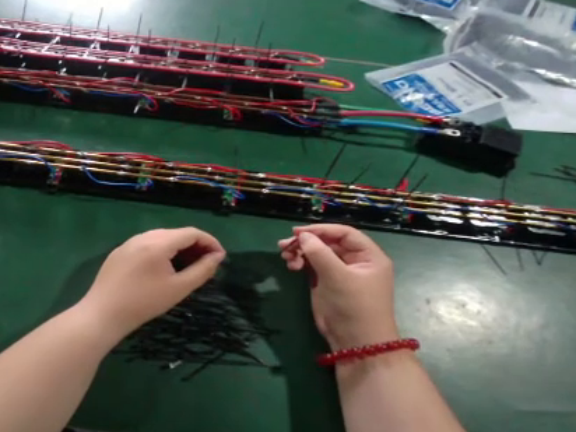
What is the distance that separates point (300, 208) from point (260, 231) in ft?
0.172

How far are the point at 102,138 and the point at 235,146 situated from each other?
154 millimetres

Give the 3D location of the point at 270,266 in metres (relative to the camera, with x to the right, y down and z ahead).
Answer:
(-0.019, 0.061, 0.430)

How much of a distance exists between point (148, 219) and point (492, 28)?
0.688 metres

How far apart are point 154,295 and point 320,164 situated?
28.7 centimetres

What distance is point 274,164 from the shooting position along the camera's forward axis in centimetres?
50.7

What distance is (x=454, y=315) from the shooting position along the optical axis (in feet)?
1.530

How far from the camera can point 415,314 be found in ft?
1.500

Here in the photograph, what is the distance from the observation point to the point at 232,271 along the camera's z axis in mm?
418

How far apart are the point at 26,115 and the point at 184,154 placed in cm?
20.1

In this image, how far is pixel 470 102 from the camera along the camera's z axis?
0.661 meters

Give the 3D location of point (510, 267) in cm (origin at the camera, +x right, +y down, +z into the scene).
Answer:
(20.2, 6.1, 51.0)

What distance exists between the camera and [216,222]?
44.5cm

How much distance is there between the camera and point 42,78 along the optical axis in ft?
1.497

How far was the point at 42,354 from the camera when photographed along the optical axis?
0.270 m

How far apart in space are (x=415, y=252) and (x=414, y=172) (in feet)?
0.459

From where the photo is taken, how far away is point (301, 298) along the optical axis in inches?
16.67

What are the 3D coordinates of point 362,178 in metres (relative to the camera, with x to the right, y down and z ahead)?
(0.078, -0.056, 0.527)
